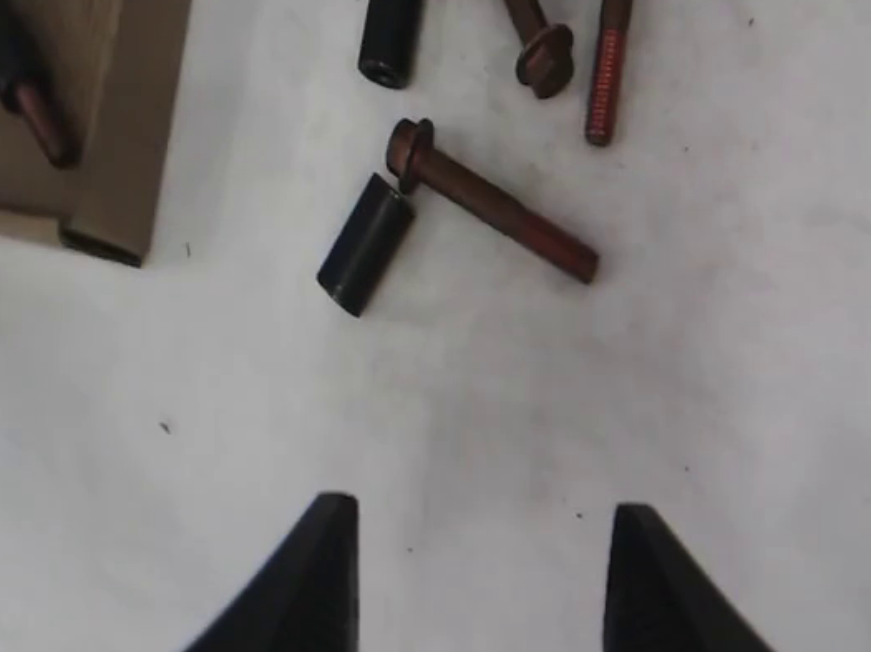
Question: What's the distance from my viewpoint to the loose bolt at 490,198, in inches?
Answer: About 8.6 inches.

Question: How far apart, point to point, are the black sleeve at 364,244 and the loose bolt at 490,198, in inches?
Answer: Just about 1.5 inches.

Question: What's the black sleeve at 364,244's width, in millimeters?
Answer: roughly 17 millimeters

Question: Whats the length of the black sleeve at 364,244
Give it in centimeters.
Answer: Somewhere around 3.5 centimeters.

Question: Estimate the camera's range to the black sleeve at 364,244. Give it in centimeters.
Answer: It's roughly 22.7 centimeters from the lens.

